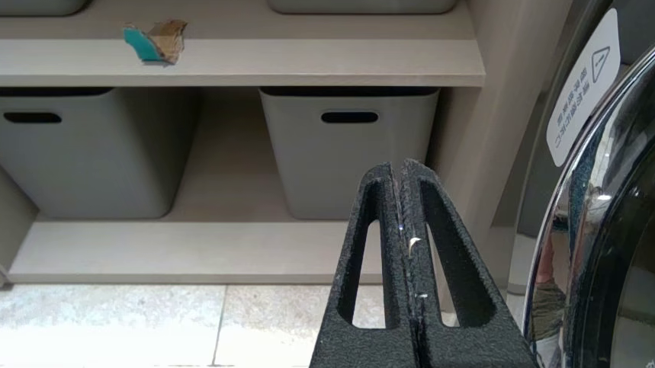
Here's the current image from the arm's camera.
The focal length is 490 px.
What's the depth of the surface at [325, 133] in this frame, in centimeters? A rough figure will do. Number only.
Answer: 72
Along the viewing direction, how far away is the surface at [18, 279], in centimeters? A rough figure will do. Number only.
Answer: 87
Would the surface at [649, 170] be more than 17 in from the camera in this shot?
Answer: nope
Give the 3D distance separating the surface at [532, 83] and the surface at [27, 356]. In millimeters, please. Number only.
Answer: 840
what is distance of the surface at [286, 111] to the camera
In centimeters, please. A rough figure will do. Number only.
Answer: 69
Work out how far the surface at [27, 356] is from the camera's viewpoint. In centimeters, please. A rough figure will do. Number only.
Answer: 80
